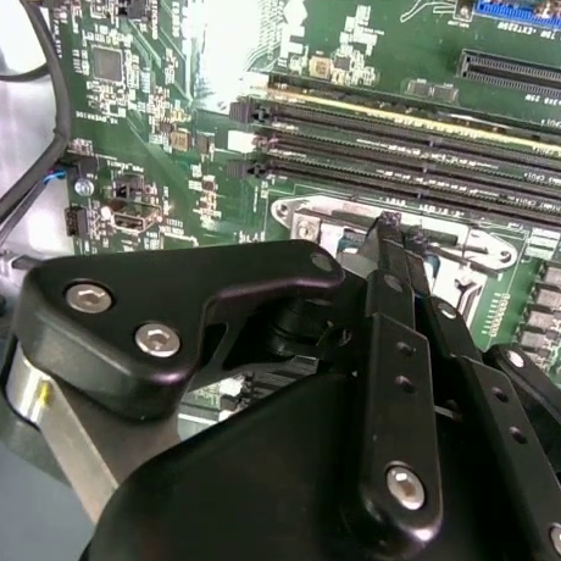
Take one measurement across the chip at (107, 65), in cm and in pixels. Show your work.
True size: about 1.1 cm
Edges: (107, 49), (107, 79)
Size in pixels = 79 - 49 = 30 px
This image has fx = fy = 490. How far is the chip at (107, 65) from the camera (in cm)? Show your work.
Depth = focal length * true size / size in pixels = 490 * 1.1 / 30 = 18.0 cm
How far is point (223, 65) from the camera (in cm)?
18.0
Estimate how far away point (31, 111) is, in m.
0.210
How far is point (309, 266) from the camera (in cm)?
10.8
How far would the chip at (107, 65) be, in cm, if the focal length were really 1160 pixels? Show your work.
Depth = focal length * true size / size in pixels = 1160 * 1.1 / 30 = 42.5 cm
